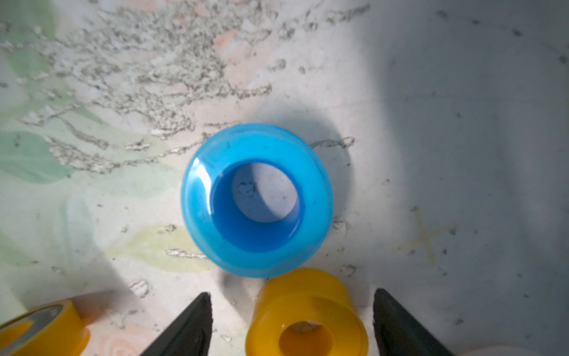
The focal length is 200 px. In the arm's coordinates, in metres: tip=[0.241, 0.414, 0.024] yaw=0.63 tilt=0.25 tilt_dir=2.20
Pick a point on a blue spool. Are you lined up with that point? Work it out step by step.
Blue spool: at (253, 249)
Going straight down, the gripper lands at: (288, 298)
Error right in the image ≈ -0.013 m
Error up in the image ≈ 0.030 m
Image right, in the arm's axes = (cos(yaw), sin(yaw)) = (cos(0.63), sin(0.63)) = (0.808, 0.589)
Image up, in the arm's axes = (-sin(yaw), cos(yaw)) = (-0.589, 0.808)
Move = error right × image right + error up × image up = -0.013 × (0.808, 0.589) + 0.030 × (-0.589, 0.808) = (-0.028, 0.017) m
Target = tip + move = (0.241, 0.414) + (-0.028, 0.017) = (0.213, 0.431) m
Distance to move = √((-0.028)² + 0.017²) = 0.033 m
Lined up (within 0.02 m)? 0.033 ≥ 0.02, so no
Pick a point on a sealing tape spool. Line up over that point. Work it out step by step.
Sealing tape spool: at (62, 338)
Going straight down, the gripper lands at: (288, 298)
Error right in the image ≈ -0.102 m
Error up in the image ≈ -0.013 m
Image right, in the arm's axes = (cos(yaw), sin(yaw)) = (cos(0.63), sin(0.63)) = (0.808, 0.589)
Image up, in the arm's axes = (-sin(yaw), cos(yaw)) = (-0.589, 0.808)
Move = error right × image right + error up × image up = -0.102 × (0.808, 0.589) + (-0.013) × (-0.589, 0.808) = (-0.075, -0.071) m
Target = tip + move = (0.241, 0.414) + (-0.075, -0.071) = (0.166, 0.343) m
Distance to move = √((-0.075)² + (-0.071)²) = 0.103 m
Lined up to begin with (within 0.02 m)? 0.103 ≥ 0.02, so no
